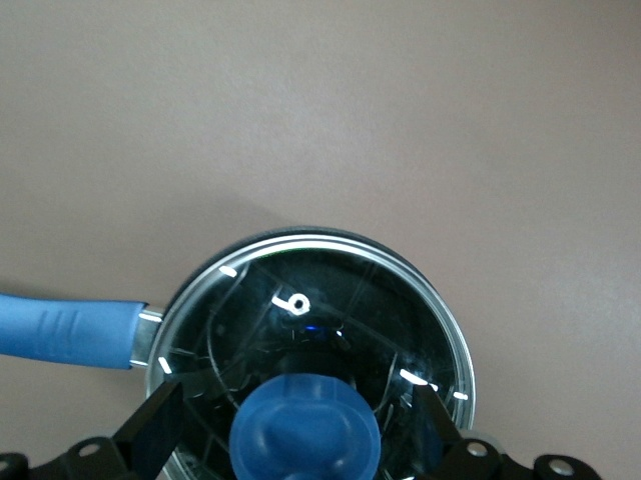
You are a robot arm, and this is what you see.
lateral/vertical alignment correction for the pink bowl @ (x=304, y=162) There isn't a pink bowl in this view.
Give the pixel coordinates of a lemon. I can't see the lemon here.
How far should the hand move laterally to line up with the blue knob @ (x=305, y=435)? right 0.004 metres
